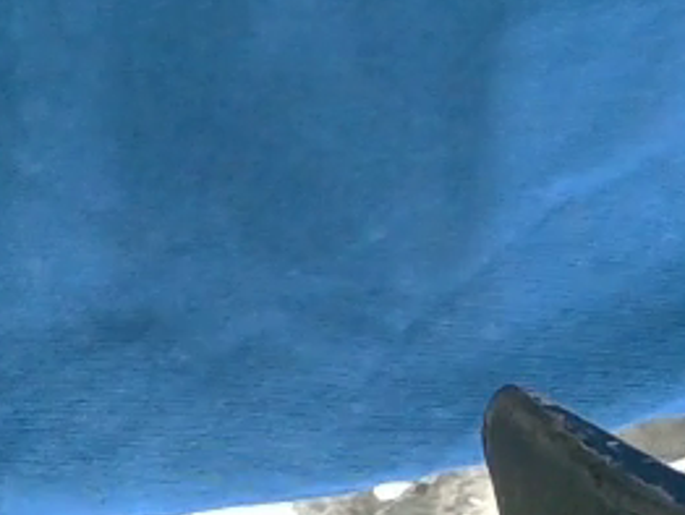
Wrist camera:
Distance of the spot at (43, 354) from camera < 38 centimeters?
yes

Please report how much more distance separates the camera from the spot at (309, 456) than from the spot at (32, 129). (Unit: centimeters) Leave out the unit.
3.9

What distance separates the spot at (24, 430) from the camera (centimeters)? Leave out the unit.
17.0

how far away is the spot at (367, 294) from the camera in this shot
(Unit: centimeters) Leave out the unit.
17.1

I want to know how far the spot at (393, 247) is from the camera. (Unit: centimeters) Leave out the unit.
16.8

The spot at (665, 166) and the spot at (309, 456): distance (centimeters)? Leave out the unit.
7.7

